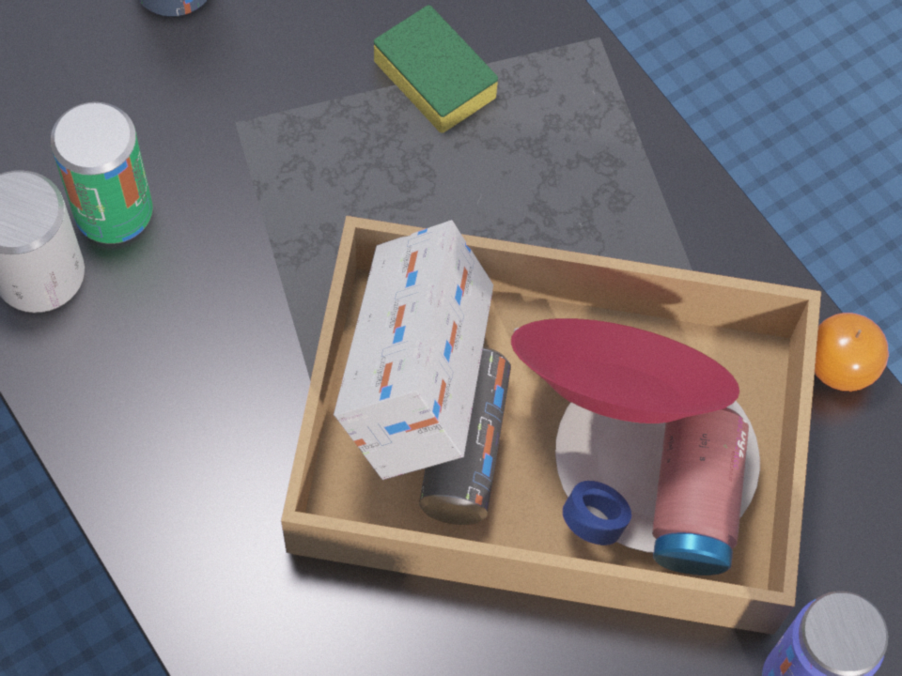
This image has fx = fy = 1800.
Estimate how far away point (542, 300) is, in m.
1.48
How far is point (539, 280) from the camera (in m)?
1.46
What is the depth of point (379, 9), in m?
1.61
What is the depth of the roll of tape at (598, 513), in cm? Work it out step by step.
Physical size ≈ 4.9 cm
Edge pixels: (568, 496), (624, 529)
Apparent size = √((624 - 568)² + (529 - 496)²) = 65 px
Depth = focal length × physical size / apparent size = 1800 × 4.9 / 65 = 135.7 cm
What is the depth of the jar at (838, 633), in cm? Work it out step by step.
Physical size ≈ 7.1 cm
Edge pixels: (785, 633), (887, 633)
Apparent size = 887 - 785 = 102 px
Depth = focal length × physical size / apparent size = 1800 × 7.1 / 102 = 125.3 cm
